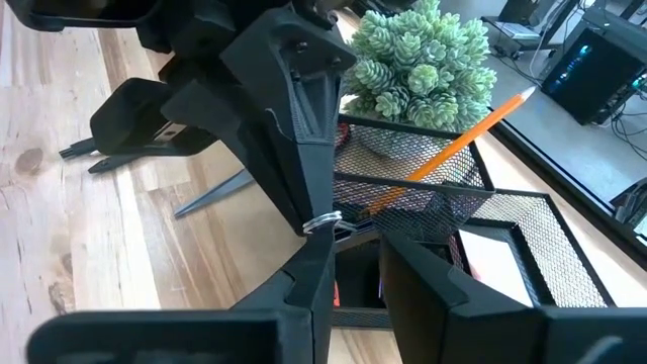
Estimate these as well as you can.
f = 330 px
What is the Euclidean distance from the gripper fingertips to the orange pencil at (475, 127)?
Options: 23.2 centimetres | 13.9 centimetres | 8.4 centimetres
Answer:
13.9 centimetres
